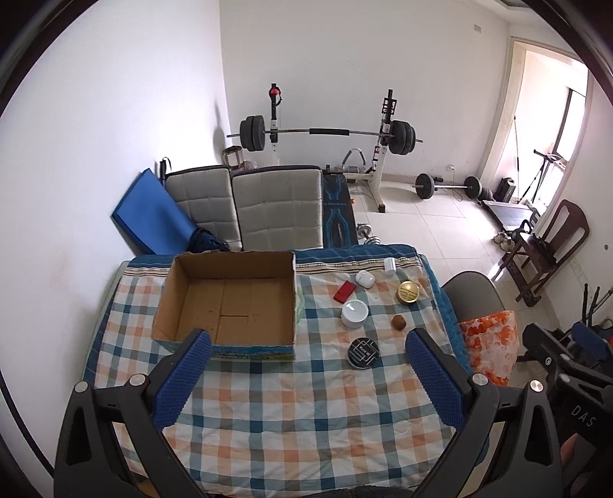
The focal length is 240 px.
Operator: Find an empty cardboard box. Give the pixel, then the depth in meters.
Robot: <229, 302>, 0.617 metres
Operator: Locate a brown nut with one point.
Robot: <398, 321>
